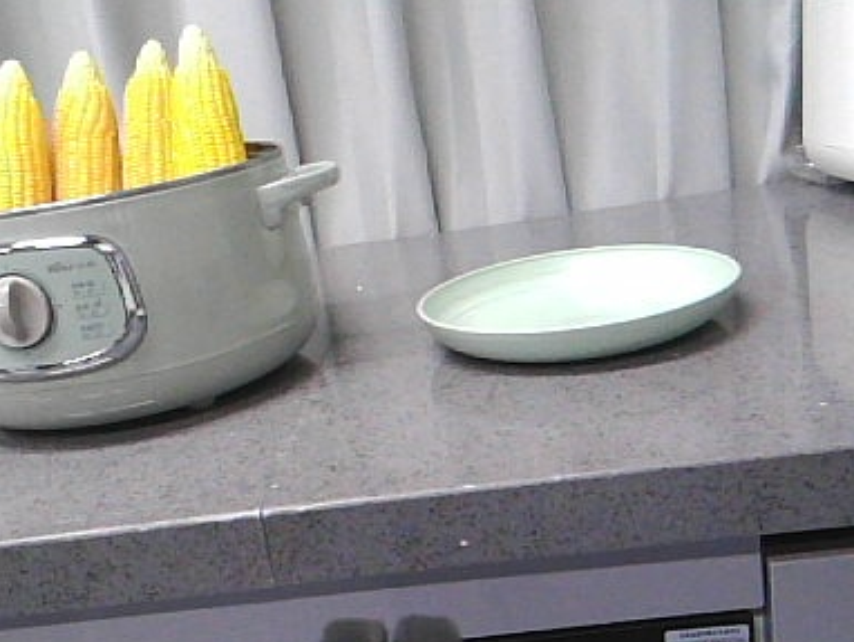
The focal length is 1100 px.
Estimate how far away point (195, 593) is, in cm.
52.6
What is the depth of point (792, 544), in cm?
51.6
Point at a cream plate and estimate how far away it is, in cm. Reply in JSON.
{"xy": [602, 300], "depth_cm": 73.1}
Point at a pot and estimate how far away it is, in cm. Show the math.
Position in the image: (130, 303)
Endpoints: (106, 195), (143, 415)
Size in pixels = sqrt((143 - 106)**2 + (415 - 195)**2) = 223 px
True size ~ 12.4 cm
Distance from the camera = focal length * true size / size in pixels = 1100 * 12.4 / 223 = 61.2 cm
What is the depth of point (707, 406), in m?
0.544
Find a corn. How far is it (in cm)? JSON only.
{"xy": [16, 166], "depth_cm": 72.1}
